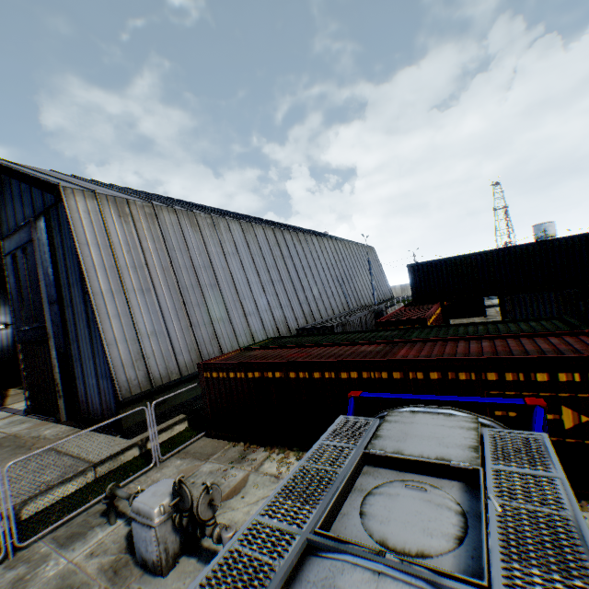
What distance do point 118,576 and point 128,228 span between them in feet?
44.2

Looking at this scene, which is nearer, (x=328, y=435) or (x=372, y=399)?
(x=328, y=435)

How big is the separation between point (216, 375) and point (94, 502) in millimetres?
4926

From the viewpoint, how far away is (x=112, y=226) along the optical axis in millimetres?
14148

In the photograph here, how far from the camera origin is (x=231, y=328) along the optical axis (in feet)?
59.1

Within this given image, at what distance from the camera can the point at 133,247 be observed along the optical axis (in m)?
14.7

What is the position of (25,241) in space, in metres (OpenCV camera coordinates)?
(-14.37, -2.82, 15.72)

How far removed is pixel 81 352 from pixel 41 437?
4063 mm

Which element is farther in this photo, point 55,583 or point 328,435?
point 55,583

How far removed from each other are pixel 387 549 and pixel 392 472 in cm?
107

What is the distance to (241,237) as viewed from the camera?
72.8 ft

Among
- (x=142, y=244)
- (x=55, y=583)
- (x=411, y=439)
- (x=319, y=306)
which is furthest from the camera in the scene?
(x=319, y=306)

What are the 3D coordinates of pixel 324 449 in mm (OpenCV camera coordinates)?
(403, 2088, 3965)

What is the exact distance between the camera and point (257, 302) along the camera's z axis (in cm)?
2091

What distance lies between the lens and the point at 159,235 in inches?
637

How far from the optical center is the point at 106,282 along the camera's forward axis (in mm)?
12945

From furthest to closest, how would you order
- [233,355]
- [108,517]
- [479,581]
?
1. [233,355]
2. [108,517]
3. [479,581]

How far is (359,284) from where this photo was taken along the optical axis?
39.9 metres

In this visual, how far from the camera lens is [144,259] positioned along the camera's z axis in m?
14.9

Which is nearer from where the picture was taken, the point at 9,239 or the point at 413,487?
the point at 413,487

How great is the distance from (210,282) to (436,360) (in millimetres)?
13982

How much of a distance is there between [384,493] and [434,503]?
0.50 meters

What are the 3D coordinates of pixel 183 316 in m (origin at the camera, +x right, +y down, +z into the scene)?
(-5.85, 1.14, 15.54)
